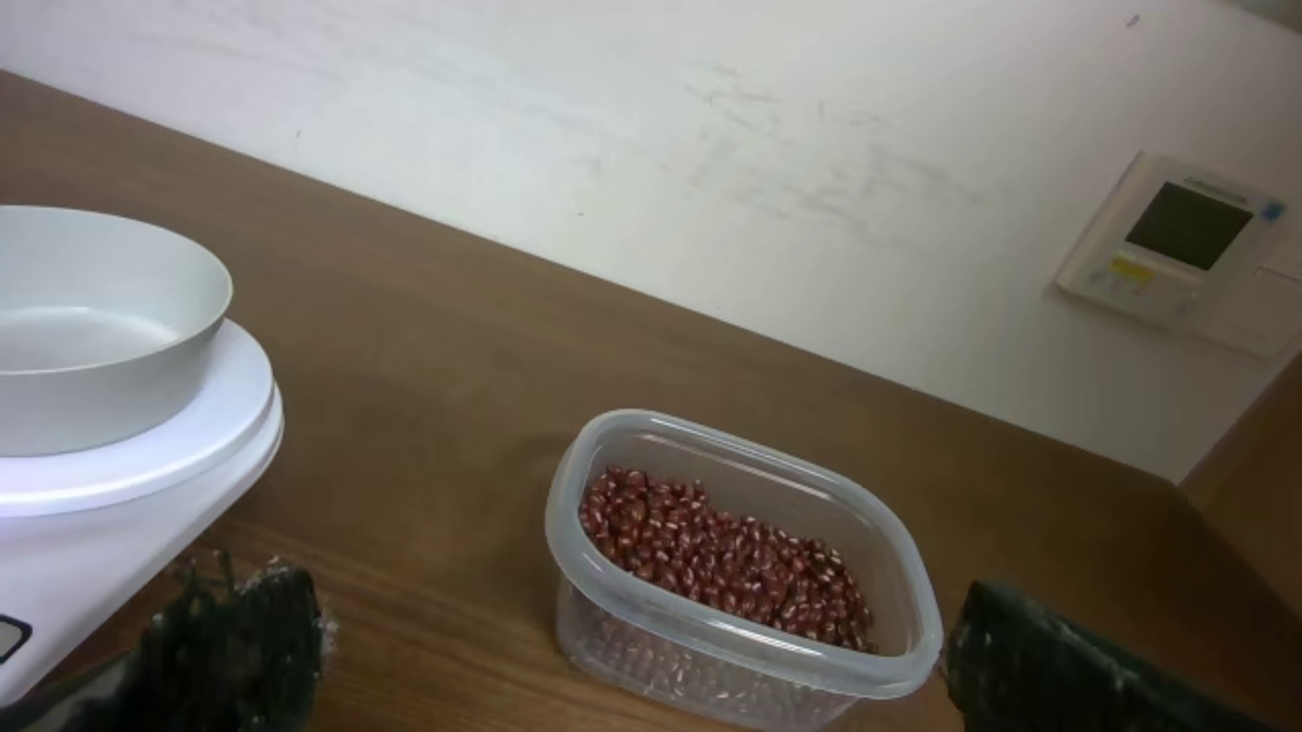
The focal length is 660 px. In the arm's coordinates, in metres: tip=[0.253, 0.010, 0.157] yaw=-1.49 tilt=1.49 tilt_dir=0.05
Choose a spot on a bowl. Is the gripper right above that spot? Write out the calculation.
Bowl: pixel (84, 324)
Spot straight below the gripper: below the picture
Error right in the picture ≈ -0.223 m
Error up in the picture ≈ 0.195 m
Picture right, in the arm's axes = (cos(yaw), sin(yaw)) = (cos(-1.49), sin(-1.49)) = (0.081, -0.997)
Picture up, in the arm's axes = (-sin(yaw), cos(yaw)) = (0.997, 0.081)
Move = error right * picture right + error up * picture up = -0.223 * (0.081, -0.997) + 0.195 * (0.997, 0.081) = (0.176, 0.238) m
New position = tip + move = (0.253, 0.010) + (0.176, 0.238) = (0.429, 0.248) m
Length of the move = sqrt(0.176^2 + 0.238^2) = 0.296 m
Lined up (within 0.02 m)? 0.296 >= 0.02, so no
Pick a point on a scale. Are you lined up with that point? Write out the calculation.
Scale: pixel (151, 458)
Spot straight below the gripper: below the picture
Error right in the picture ≈ -0.155 m
Error up in the picture ≈ 0.131 m
Picture right, in the arm's axes = (cos(yaw), sin(yaw)) = (cos(-1.49), sin(-1.49)) = (0.081, -0.997)
Picture up, in the arm's axes = (-sin(yaw), cos(yaw)) = (0.997, 0.081)
Move = error right * picture right + error up * picture up = -0.155 * (0.081, -0.997) + 0.131 * (0.997, 0.081) = (0.118, 0.165) m
New position = tip + move = (0.253, 0.010) + (0.118, 0.165) = (0.371, 0.175) m
Length of the move = sqrt(0.118^2 + 0.165^2) = 0.203 m
Lined up (within 0.02 m)? 0.203 >= 0.02, so no
